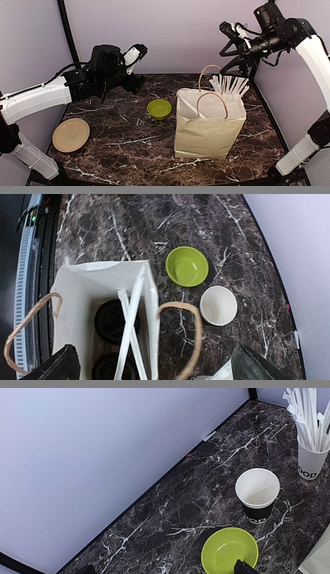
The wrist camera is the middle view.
1. How far is the green bowl near column 187, row 266 from where the fingertips are?
(a) 0.059 m
(b) 0.448 m
(c) 0.116 m
(d) 0.228 m
b
